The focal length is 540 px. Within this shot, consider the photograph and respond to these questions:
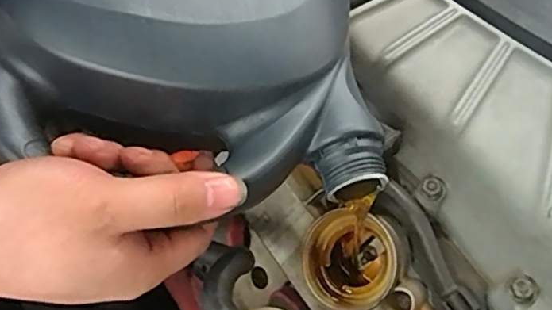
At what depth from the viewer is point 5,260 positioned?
234mm

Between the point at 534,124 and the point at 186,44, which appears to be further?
the point at 534,124

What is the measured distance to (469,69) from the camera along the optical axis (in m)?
0.38

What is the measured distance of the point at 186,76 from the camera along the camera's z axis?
281mm

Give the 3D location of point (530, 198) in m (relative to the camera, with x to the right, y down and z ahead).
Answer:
(0.166, 0.029, 0.336)

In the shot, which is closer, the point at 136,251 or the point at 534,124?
the point at 136,251

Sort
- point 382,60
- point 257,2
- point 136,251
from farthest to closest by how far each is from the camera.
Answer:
point 382,60
point 257,2
point 136,251

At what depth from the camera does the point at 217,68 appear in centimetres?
28.2

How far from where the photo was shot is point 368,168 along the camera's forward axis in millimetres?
301

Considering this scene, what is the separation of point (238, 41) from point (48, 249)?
0.422ft

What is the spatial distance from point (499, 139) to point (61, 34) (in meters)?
0.27

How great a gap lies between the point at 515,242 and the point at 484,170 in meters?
0.05

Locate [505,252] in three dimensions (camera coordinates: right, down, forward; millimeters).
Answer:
(160, 68, 366)

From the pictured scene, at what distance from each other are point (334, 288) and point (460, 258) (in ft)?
0.32

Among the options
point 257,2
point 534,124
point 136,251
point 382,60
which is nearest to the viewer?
point 136,251

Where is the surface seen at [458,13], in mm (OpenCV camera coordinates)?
(143, -111, 405)

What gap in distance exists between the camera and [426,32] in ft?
1.33

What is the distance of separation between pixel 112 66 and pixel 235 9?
67mm

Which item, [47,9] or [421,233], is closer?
[47,9]

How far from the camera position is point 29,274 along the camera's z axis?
238 mm

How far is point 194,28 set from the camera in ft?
0.92

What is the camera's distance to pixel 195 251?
294mm

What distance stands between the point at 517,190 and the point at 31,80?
0.29m
